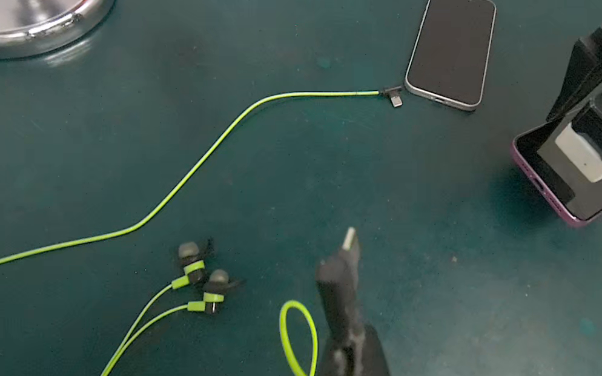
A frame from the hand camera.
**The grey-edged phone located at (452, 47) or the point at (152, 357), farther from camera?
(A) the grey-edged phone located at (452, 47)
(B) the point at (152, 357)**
A

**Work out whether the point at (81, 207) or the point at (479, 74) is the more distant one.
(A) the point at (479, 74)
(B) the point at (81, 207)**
A

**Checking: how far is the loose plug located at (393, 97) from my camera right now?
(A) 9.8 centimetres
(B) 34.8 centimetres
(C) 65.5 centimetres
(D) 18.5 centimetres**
B

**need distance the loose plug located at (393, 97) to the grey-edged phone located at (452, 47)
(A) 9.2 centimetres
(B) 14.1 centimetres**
A

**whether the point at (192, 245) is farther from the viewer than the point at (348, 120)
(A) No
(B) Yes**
A

